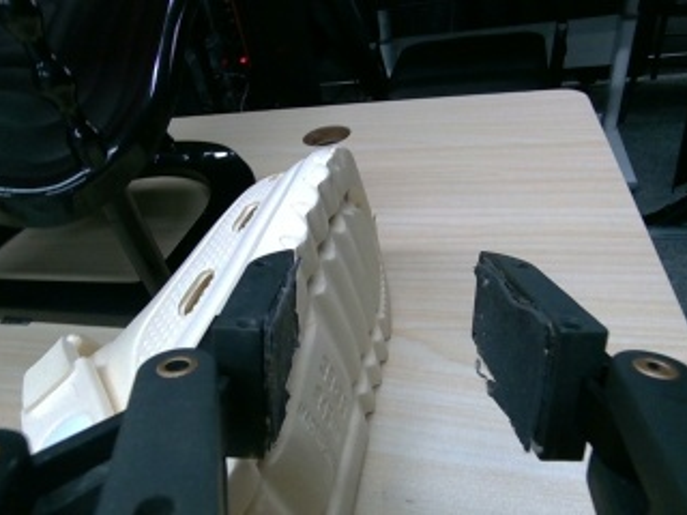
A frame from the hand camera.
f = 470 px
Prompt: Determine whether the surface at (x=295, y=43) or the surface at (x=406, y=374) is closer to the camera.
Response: the surface at (x=406, y=374)

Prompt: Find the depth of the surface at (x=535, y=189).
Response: 33.9 centimetres

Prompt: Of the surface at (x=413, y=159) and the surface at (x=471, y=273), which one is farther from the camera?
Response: the surface at (x=413, y=159)

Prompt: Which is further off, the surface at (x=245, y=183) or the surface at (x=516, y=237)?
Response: the surface at (x=245, y=183)

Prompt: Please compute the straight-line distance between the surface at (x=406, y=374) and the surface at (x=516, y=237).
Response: 12.8 centimetres

